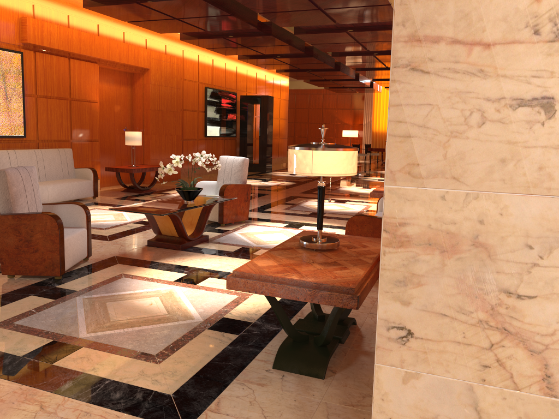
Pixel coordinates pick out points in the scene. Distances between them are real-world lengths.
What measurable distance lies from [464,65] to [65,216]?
14.3 ft

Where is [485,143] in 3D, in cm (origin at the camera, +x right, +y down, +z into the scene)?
(60, -14, 142)

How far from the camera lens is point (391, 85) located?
4.92 ft

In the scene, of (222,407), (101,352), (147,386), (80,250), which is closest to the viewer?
(222,407)

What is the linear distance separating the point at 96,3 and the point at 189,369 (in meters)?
6.90

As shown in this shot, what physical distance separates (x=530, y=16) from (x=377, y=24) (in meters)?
8.15

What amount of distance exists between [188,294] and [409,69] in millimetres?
3031

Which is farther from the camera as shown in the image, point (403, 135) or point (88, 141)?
point (88, 141)

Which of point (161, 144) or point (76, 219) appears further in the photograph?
point (161, 144)

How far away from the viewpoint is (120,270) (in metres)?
4.64

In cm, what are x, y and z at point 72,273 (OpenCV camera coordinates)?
(-192, 77, 450)

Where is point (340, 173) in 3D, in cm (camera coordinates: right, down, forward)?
(37, -10, 295)

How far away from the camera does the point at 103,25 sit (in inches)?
397

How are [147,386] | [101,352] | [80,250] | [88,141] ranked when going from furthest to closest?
[88,141] → [80,250] → [101,352] → [147,386]

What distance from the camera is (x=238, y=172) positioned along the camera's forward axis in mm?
7161

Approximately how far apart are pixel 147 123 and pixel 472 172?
10875 millimetres

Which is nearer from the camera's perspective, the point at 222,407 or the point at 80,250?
the point at 222,407

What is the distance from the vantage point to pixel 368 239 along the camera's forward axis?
11.4 ft

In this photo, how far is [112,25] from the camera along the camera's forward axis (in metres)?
10.3

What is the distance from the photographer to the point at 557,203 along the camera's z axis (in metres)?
1.37

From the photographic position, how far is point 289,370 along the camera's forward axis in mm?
2759

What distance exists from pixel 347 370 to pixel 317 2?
19.1 ft

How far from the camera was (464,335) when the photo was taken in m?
1.50
